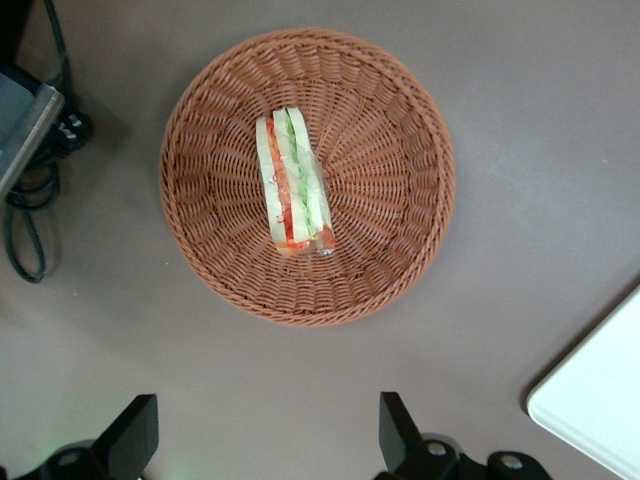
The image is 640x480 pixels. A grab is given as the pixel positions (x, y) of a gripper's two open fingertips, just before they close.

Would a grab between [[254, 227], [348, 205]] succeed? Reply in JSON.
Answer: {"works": true}

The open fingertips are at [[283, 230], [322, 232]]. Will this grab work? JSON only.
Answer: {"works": false, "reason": "too_narrow"}

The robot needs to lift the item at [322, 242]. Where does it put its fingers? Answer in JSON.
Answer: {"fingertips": [[254, 223], [345, 197]]}

